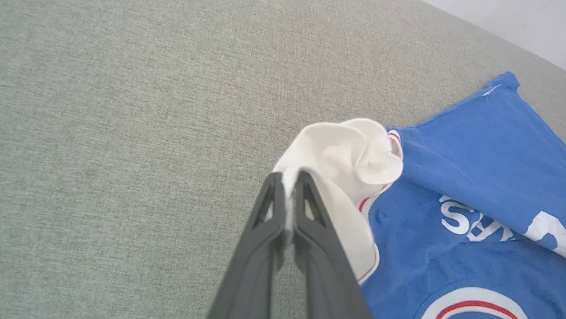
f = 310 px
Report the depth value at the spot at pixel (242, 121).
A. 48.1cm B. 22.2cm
B
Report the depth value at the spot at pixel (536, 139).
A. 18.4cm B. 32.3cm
B
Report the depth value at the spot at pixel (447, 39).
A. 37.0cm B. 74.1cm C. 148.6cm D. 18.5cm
A
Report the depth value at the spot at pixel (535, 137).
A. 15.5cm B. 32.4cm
B
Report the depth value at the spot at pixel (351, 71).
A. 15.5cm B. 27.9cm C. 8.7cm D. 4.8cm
B
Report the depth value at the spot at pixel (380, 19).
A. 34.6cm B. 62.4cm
A
